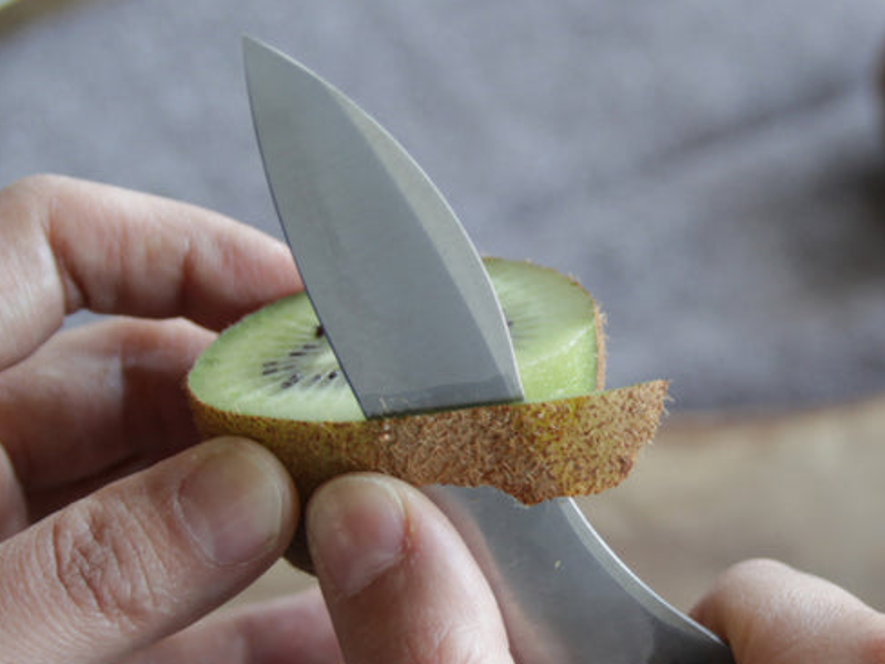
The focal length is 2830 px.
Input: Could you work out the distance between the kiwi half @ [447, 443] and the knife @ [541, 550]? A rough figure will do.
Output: 2cm.
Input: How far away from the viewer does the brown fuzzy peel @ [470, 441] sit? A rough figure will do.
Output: 33cm.
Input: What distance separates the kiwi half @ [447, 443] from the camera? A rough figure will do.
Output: 33cm.
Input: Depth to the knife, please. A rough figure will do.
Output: 34cm.
